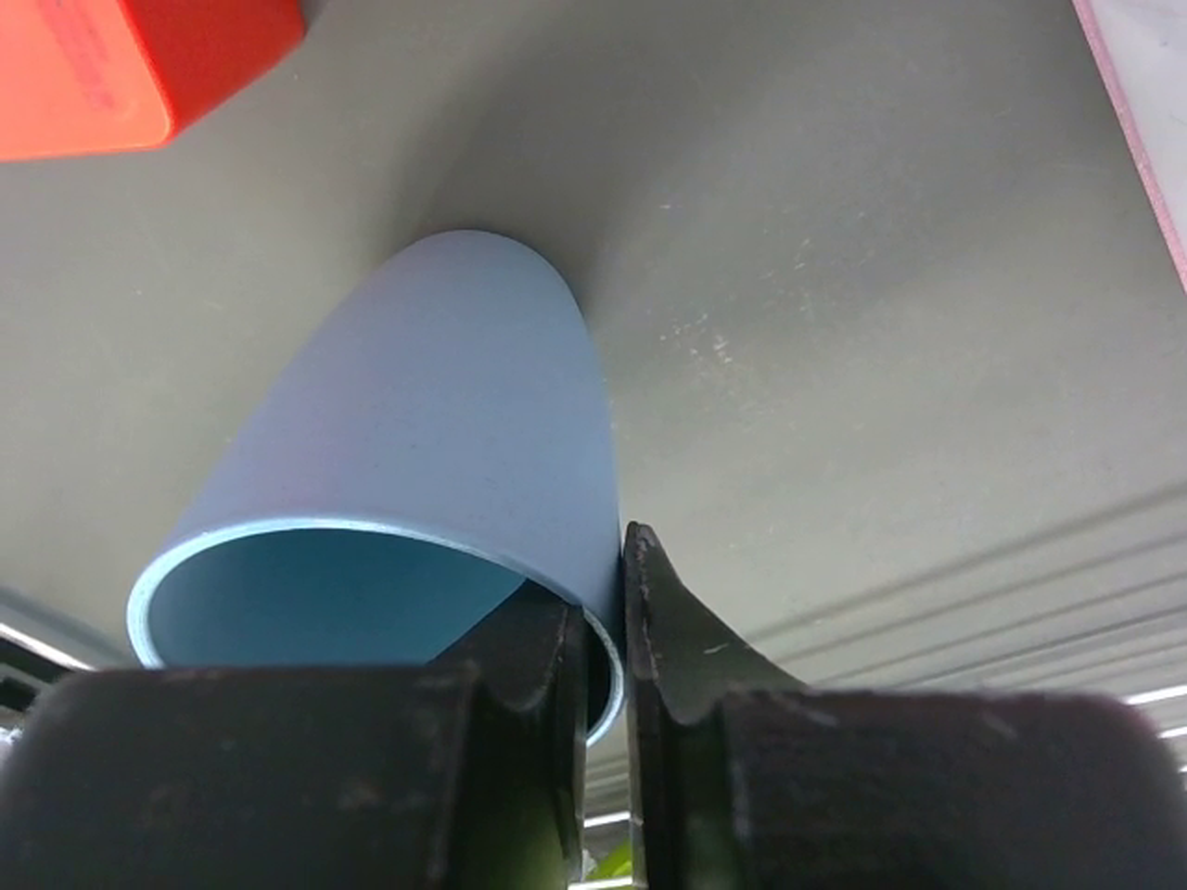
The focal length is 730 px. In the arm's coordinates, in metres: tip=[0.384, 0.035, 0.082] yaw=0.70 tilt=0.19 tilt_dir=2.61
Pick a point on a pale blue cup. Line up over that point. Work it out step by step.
Pale blue cup: pixel (425, 408)
Spot straight below the gripper: (624, 367)
Offset right in the picture ≈ -0.024 m
Offset up in the picture ≈ 0.045 m (as if seen from straight overhead; perspective puts the point's pixel below the landing spot)
Picture right, in the arm's axes = (cos(yaw), sin(yaw)) = (cos(0.70), sin(0.70)) = (0.765, 0.644)
Picture up, in the arm's axes = (-sin(yaw), cos(yaw)) = (-0.644, 0.765)
Move = offset right * picture right + offset up * picture up = -0.024 * (0.765, 0.644) + 0.045 * (-0.644, 0.765) = (-0.047, 0.019) m
Goal = tip + move = (0.384, 0.035) + (-0.047, 0.019) = (0.337, 0.054) m
Distance to move = sqrt((-0.047)^2 + 0.019^2) = 0.051 m
Lined up already (within 0.02 m)? 0.051 >= 0.02, so no
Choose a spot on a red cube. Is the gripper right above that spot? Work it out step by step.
Red cube: pixel (132, 63)
Spot straight below the gripper: (624, 367)
Offset right in the picture ≈ -0.066 m
Offset up in the picture ≈ 0.088 m
Picture right, in the arm's axes = (cos(yaw), sin(yaw)) = (cos(0.70), sin(0.70)) = (0.765, 0.644)
Picture up, in the arm's axes = (-sin(yaw), cos(yaw)) = (-0.644, 0.765)
Move = offset right * picture right + offset up * picture up = -0.066 * (0.765, 0.644) + 0.088 * (-0.644, 0.765) = (-0.107, 0.025) m
Goal = tip + move = (0.384, 0.035) + (-0.107, 0.025) = (0.277, 0.060) m
Distance to move = sqrt((-0.107)^2 + 0.025^2) = 0.110 m
Lined up (within 0.02 m)? 0.110 >= 0.02, so no
